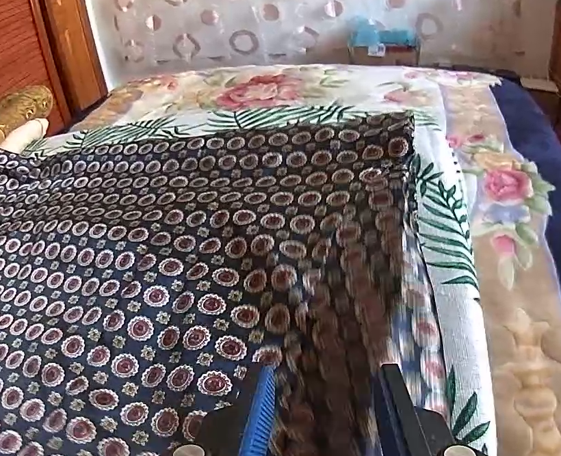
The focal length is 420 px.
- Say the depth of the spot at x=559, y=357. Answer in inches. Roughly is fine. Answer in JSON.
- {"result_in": 17}
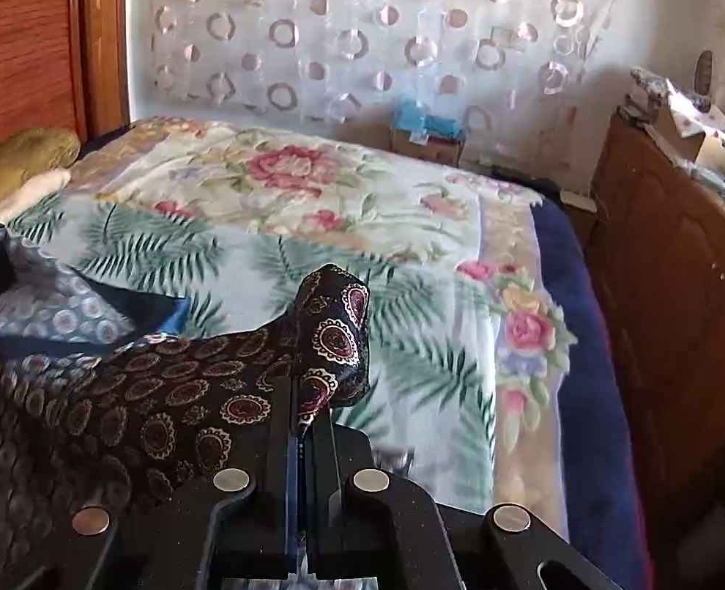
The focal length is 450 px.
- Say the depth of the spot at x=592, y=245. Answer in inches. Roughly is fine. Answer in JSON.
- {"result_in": 73}
